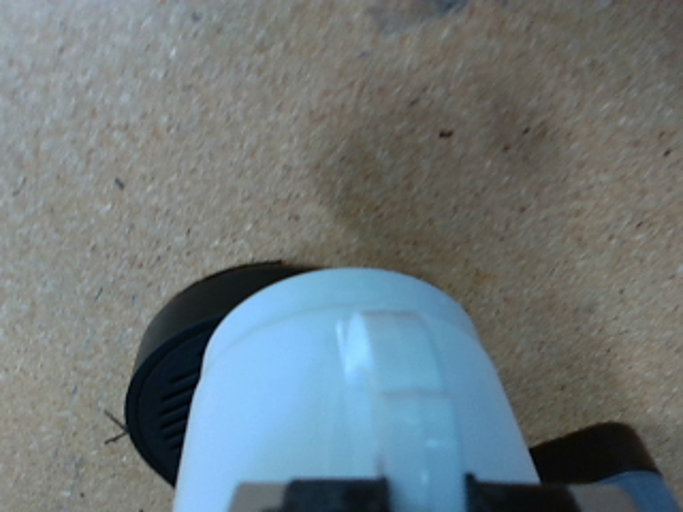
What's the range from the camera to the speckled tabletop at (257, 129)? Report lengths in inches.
Approx. 9.1 in
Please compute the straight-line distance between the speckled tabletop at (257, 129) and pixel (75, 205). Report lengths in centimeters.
Approx. 7.4 cm
